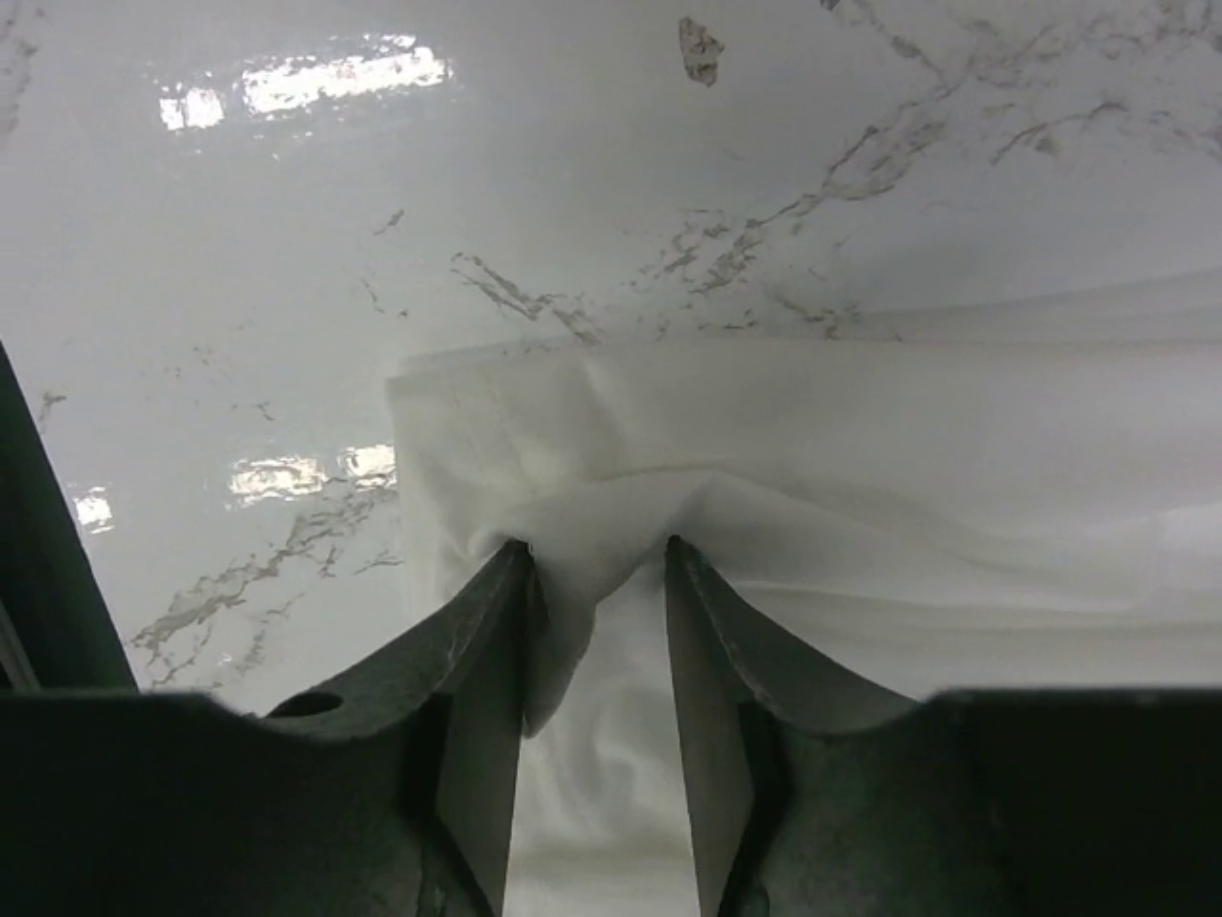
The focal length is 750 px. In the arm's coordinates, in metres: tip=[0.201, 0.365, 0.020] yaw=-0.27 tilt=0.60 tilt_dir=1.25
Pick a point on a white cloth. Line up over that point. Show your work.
White cloth: at (951, 514)
Spot straight below the gripper: (597, 564)
Gap right in the picture: about 0.071 m
Gap up in the picture: about 0.008 m
Picture right, in the arm's axes = (cos(yaw), sin(yaw)) = (cos(-0.27), sin(-0.27)) = (0.964, -0.267)
Picture up, in the arm's axes = (-sin(yaw), cos(yaw)) = (0.267, 0.964)
Move = gap right * picture right + gap up * picture up = 0.071 * (0.964, -0.267) + 0.008 * (0.267, 0.964) = (0.071, -0.011) m
Goal = tip + move = (0.201, 0.365) + (0.071, -0.011) = (0.272, 0.354) m
Distance to move = sqrt(0.071^2 + (-0.011)^2) = 0.072 m
Lined up before the move (within 0.02 m)? 0.072 >= 0.02, so no
